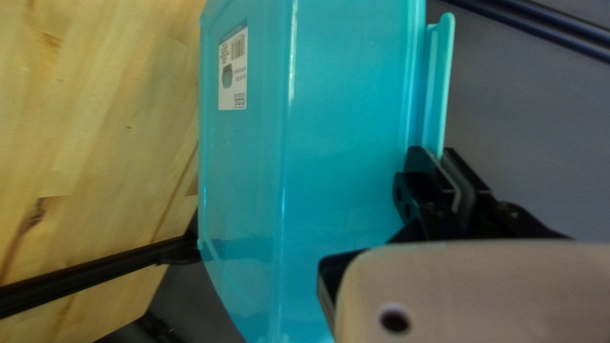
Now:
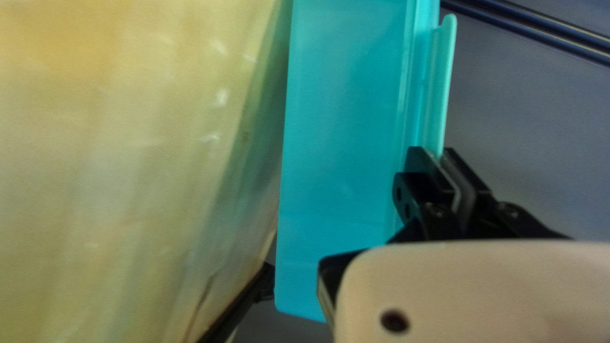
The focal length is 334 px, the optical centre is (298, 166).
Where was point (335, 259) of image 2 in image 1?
on the gripper
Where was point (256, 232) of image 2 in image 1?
[147, 182]
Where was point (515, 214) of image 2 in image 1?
on the gripper
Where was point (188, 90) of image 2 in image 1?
out of view
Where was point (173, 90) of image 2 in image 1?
out of view
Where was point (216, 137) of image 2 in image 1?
out of view
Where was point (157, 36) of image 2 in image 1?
out of view
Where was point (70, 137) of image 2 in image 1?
out of view
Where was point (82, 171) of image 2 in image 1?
out of view
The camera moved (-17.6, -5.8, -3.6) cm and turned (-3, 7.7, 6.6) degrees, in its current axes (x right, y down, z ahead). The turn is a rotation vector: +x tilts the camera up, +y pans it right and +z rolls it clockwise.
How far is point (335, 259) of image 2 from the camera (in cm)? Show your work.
Same point in image 1: it moves with the camera, so can't triangulate
Depth by eye ≈ 11.1 cm
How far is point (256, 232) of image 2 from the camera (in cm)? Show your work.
Same point in image 1: (147, 182)
Lens distortion: small
With the camera's turn undone = (147, 182) rotated by (3, -7.7, -6.6) degrees = (92, 186)
Shift in x = 92 − 256 = -164 px
Pixels from centre = 92 − 298 = -206 px
Depth = (focal length × move right − pixels from centre × move ahead) ÷ shift = (334 × (-17.6) − (-206) × (-3.6)) ÷ (-164) = (-5878.4 − 741.6) ÷ (-164) = -6620 ÷ (-164) = 40.4 cm
